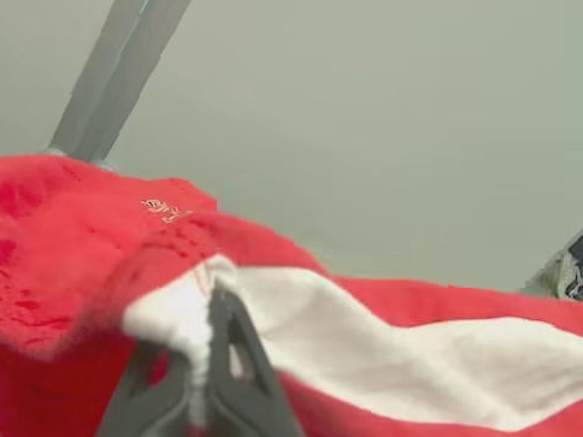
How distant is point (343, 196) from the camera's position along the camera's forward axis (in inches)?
37.07

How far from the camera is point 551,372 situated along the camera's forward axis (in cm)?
20.3

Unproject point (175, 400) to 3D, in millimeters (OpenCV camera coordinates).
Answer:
(-15, 24, 76)

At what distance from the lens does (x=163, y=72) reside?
0.664 metres

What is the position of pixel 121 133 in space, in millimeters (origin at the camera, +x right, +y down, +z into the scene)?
(-199, -103, 682)

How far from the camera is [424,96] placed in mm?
888

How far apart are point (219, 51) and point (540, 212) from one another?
81.6cm

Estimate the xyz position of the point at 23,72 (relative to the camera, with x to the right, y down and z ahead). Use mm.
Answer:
(-272, -152, 578)

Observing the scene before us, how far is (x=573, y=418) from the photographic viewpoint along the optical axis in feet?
0.682

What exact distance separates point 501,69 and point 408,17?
0.214 metres

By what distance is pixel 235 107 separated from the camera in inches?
29.21

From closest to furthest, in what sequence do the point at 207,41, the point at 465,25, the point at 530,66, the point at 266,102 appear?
the point at 207,41 → the point at 266,102 → the point at 465,25 → the point at 530,66

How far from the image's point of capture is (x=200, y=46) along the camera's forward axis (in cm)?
66.8

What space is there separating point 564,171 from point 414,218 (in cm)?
32.4

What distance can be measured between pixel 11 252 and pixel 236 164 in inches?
24.57

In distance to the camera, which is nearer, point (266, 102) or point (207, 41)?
point (207, 41)

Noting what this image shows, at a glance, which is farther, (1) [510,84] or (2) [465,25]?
(1) [510,84]

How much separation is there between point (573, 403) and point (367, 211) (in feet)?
2.563

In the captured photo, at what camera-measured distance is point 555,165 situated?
45.91 inches

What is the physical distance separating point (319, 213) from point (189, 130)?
287 millimetres

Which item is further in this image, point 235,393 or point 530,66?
point 530,66

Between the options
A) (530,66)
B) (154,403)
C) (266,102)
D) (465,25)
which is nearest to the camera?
(154,403)

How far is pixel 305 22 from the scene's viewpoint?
0.716m
